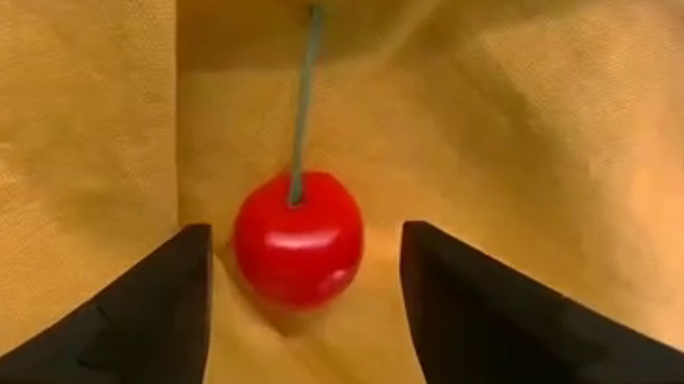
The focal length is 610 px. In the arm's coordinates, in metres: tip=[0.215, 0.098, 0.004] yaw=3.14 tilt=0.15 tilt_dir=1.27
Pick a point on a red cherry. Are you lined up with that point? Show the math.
Red cherry: pixel (297, 242)
Going straight down, the gripper lands at: (315, 246)
Offset right in the image ≈ -0.003 m
Offset up in the image ≈ 0.002 m
Image right, in the arm's axes = (cos(yaw), sin(yaw)) = (cos(3.14), sin(3.14)) = (-1.000, 0.002)
Image up, in the arm's axes = (-sin(yaw), cos(yaw)) = (-0.002, -1.000)
Move = offset right × image right + offset up × image up = -0.003 × (-1.000, 0.002) + 0.002 × (-0.002, -1.000) = (0.003, -0.002) m
New position = tip + move = (0.215, 0.098) + (0.003, -0.002) = (0.218, 0.096) m
Length of the move = √(0.003² + (-0.002)²) = 0.004 m
Lined up (within 0.02 m)? 0.004 < 0.02, so yes
